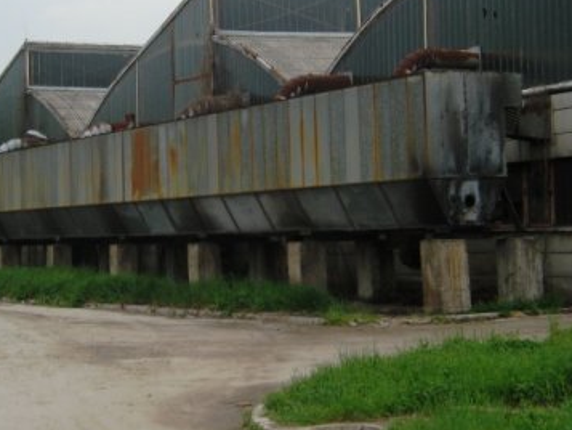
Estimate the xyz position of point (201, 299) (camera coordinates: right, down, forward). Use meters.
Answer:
(-1.82, 1.80, 26.99)

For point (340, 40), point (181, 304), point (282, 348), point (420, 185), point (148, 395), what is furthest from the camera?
point (340, 40)

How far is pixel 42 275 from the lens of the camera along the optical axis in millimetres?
34437

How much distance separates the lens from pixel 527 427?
9.49 m

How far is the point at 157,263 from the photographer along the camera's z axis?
34.0 meters

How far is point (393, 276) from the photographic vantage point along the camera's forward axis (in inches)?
1076

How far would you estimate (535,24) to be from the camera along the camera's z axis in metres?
23.6

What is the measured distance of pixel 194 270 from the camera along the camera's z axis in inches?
1183

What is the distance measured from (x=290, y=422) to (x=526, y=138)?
13390 millimetres

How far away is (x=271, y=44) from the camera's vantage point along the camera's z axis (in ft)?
109

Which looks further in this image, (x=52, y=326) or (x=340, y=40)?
(x=340, y=40)

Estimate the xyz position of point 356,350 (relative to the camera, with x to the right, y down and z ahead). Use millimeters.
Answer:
(957, 1850, 17519)

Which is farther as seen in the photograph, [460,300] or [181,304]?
[181,304]

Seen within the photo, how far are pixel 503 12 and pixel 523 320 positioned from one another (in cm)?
660

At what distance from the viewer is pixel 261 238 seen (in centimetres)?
2834

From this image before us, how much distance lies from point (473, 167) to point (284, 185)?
4707mm

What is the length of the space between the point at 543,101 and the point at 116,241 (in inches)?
597

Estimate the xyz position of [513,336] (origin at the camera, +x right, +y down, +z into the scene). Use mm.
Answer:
(2822, 1498, 16064)

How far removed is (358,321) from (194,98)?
13.1 m

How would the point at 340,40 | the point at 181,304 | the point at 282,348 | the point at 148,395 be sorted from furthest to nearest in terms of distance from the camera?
the point at 340,40
the point at 181,304
the point at 282,348
the point at 148,395

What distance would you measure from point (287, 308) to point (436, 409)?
1360cm

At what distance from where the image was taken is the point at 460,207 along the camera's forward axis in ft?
73.6

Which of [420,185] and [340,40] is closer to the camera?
[420,185]
